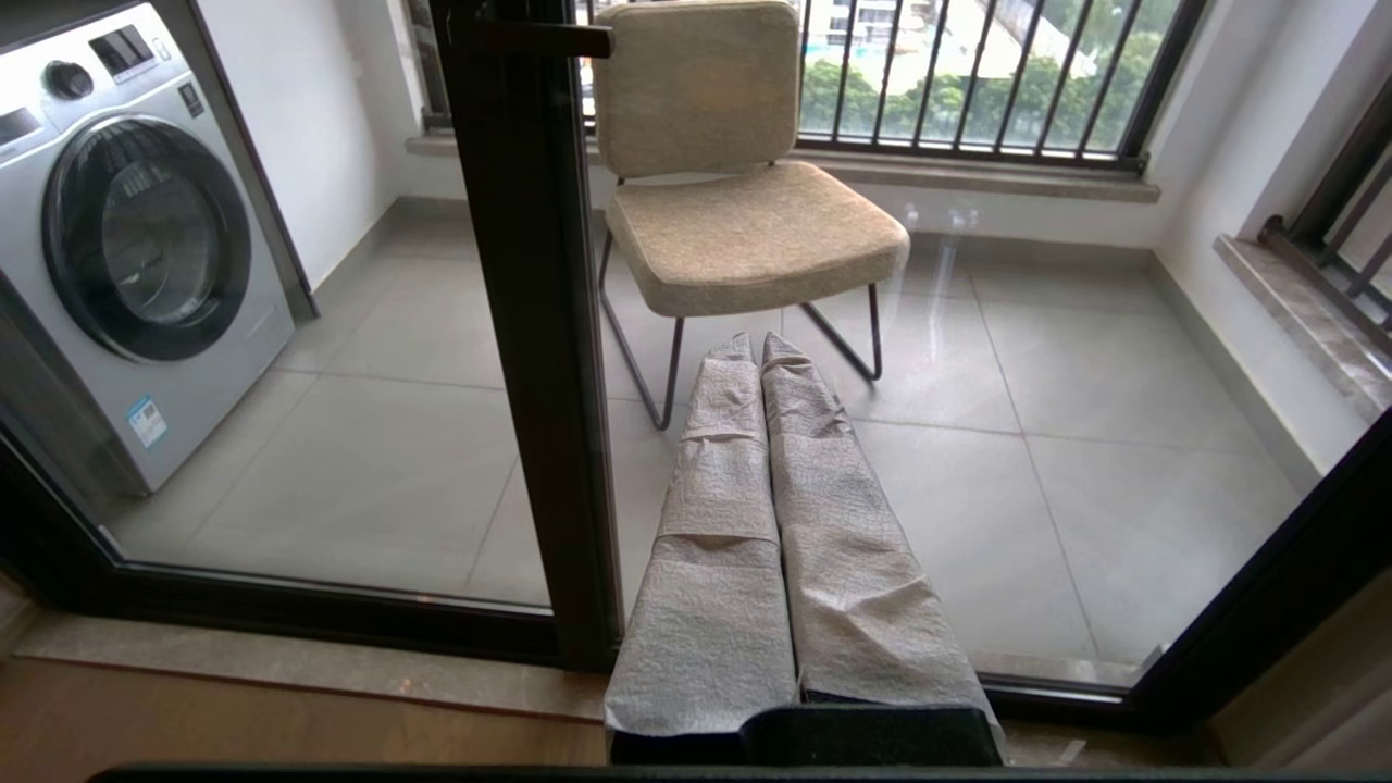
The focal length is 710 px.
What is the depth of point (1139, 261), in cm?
220.0
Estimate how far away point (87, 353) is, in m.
1.256
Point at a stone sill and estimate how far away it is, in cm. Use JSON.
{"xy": [862, 170], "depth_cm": 214.6}
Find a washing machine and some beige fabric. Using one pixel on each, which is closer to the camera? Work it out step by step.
Washing machine: pixel (137, 268), depth ≈ 127.8 cm
Beige fabric: pixel (761, 240), depth ≈ 160.2 cm
Compare the depths: 127.8 < 160.2
Closer to the camera: washing machine
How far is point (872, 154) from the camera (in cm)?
220.9
